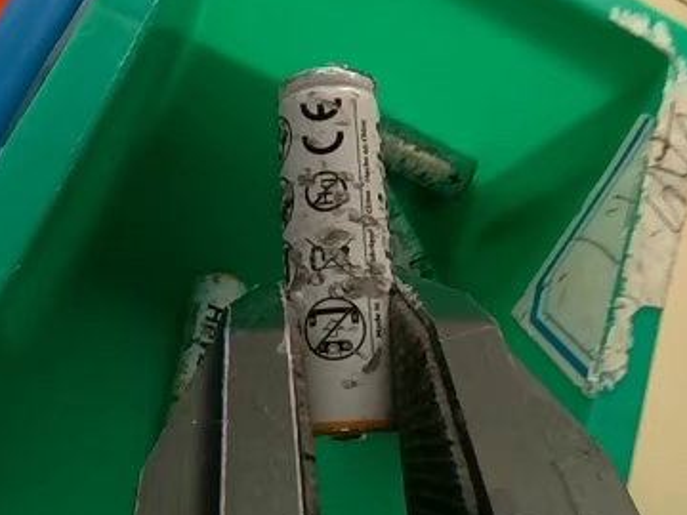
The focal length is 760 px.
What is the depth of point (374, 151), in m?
0.114
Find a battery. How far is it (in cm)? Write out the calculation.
Pixel: (333, 180)
Opposite edges: (285, 251), (388, 248)
Span in pixels = √((388 - 285)² + (251 - 248)²) = 103 px
Physical span ≈ 1.4 cm
Distance = focal length × physical span / span in pixels = 760 × 1.4 / 103 = 10.3 cm
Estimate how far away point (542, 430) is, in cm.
6.5
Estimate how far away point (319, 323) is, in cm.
9.8
